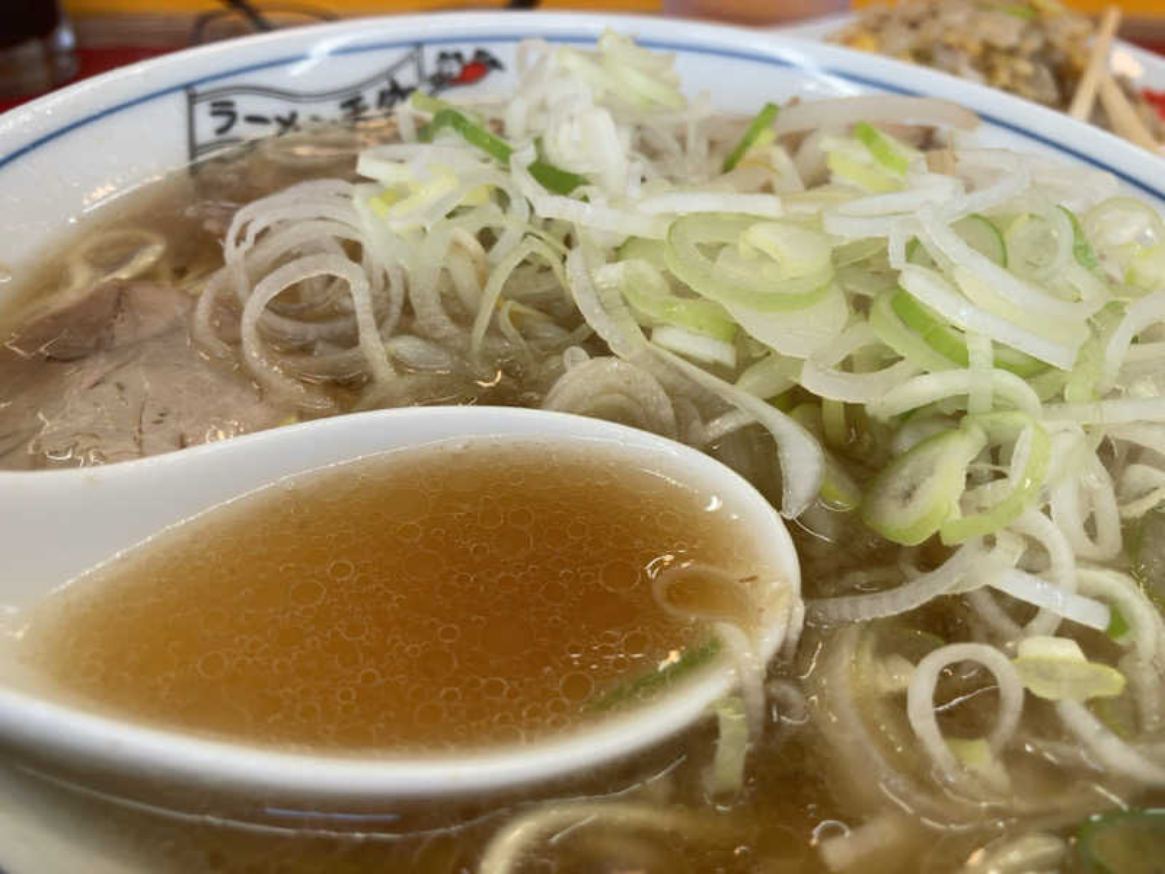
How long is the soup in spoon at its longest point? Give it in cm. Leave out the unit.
7.2
